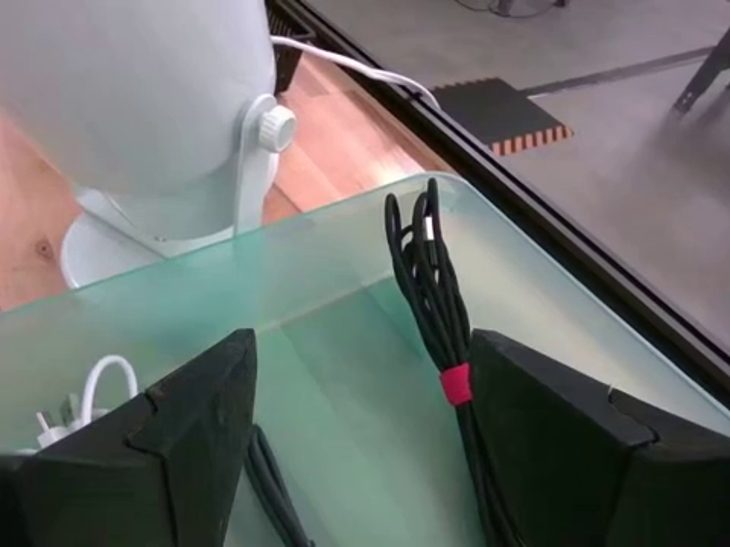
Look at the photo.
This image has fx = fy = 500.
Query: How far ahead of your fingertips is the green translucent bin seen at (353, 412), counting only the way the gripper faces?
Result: about 3.9 in
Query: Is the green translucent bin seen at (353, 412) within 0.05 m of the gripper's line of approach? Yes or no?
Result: no
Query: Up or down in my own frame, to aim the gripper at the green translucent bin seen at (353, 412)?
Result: down
